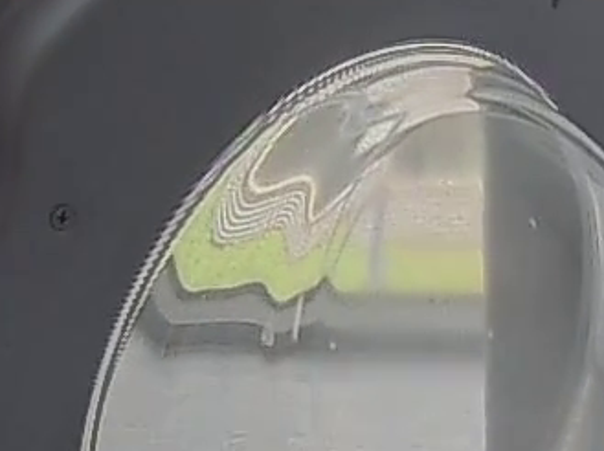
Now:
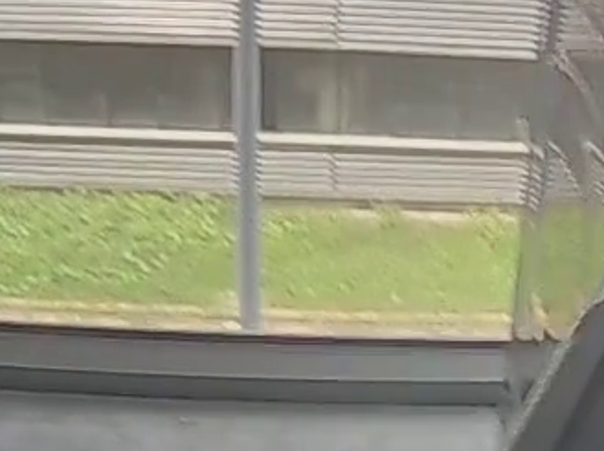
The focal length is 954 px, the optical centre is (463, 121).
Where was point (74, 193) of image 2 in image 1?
hidden
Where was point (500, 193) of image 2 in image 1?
hidden
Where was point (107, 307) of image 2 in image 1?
hidden
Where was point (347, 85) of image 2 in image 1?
hidden
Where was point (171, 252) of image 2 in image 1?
hidden
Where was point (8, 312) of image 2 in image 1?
hidden
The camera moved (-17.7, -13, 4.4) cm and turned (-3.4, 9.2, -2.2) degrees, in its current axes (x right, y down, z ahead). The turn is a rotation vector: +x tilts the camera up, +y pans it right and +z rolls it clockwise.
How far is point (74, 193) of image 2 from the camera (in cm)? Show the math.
Same point in image 1: hidden, so can't triangulate
Depth ≈ 115.9 cm
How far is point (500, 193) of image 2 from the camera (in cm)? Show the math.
Same point in image 1: hidden, so can't triangulate
Depth ≈ 120.5 cm
